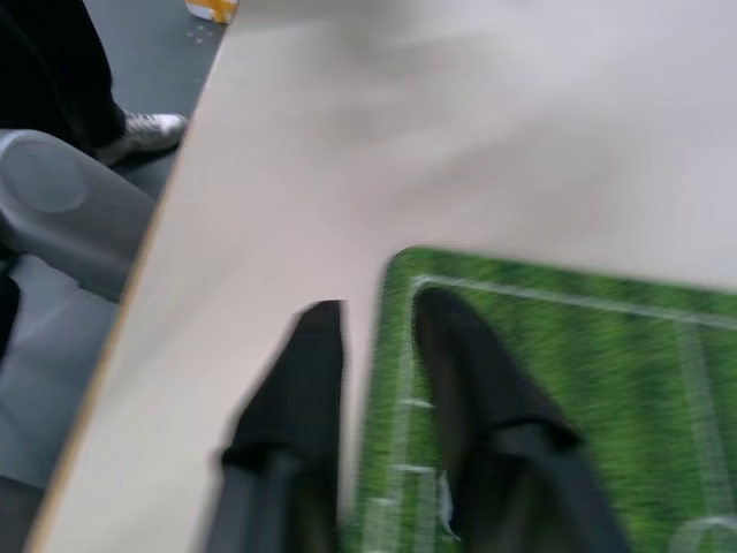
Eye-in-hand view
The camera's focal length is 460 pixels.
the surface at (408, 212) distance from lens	0.191m
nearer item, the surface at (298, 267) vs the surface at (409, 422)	The surface at (409, 422)
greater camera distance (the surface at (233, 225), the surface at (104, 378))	The surface at (233, 225)
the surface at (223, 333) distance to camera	0.164m
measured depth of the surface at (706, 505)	0.146m
